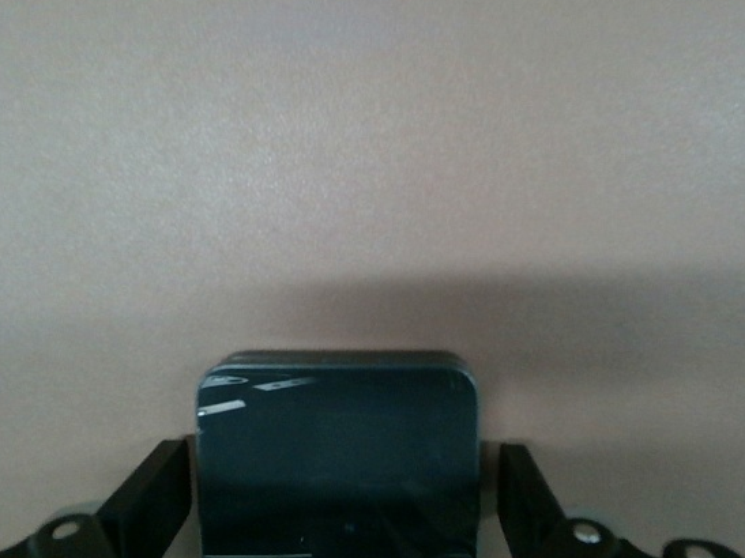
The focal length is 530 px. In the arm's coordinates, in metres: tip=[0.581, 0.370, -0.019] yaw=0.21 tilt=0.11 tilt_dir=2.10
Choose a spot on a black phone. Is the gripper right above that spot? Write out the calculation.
Black phone: pixel (339, 468)
Going straight down, the gripper lands at: (348, 456)
Offset right in the picture ≈ 0.001 m
Offset up in the picture ≈ 0.008 m, ignoring height (the point only appears below the landing spot because of the viewpoint)
Picture right, in the arm's axes = (cos(yaw), sin(yaw)) = (cos(0.21), sin(0.21)) = (0.978, 0.208)
Picture up, in the arm's axes = (-sin(yaw), cos(yaw)) = (-0.208, 0.978)
Move = offset right × picture right + offset up × picture up = 0.001 × (0.978, 0.208) + 0.008 × (-0.208, 0.978) = (-0.001, 0.008) m
New position = tip + move = (0.581, 0.370) + (-0.001, 0.008) = (0.580, 0.378) m
Distance to move = √((-0.001)² + 0.008²) = 0.008 m
Lined up (within 0.02 m)? 0.008 < 0.02, so yes
